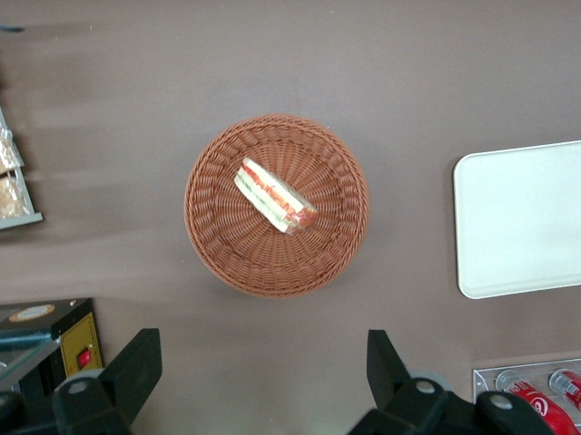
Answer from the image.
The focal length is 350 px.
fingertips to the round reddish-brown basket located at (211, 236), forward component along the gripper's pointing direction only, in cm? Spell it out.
Forty-two centimetres

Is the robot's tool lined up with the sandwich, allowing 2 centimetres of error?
No

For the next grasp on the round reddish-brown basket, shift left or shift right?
Left

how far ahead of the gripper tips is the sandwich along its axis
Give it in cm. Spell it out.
Thirty-five centimetres

